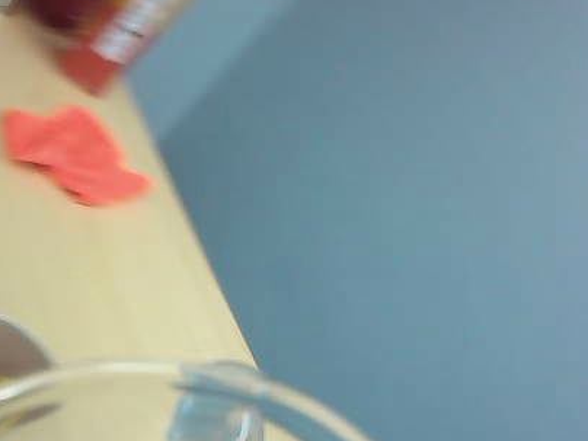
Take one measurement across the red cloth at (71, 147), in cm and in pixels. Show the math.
Actual size ≈ 16.2 cm
Opposite edges: (13, 110), (141, 192)
Size in the image = √((141 − 13)² + (192 − 110)²) = 152 px
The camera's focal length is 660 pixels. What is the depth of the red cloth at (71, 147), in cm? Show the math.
Distance from the camera = focal length × actual size / size in the image = 660 × 16.2 / 152 = 70.3 cm
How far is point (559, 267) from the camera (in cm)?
148.7
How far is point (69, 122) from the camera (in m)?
0.74
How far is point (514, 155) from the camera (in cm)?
162.1
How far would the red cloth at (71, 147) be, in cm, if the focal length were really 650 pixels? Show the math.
Distance from the camera = focal length × actual size / size in the image = 650 × 16.2 / 152 = 69.3 cm
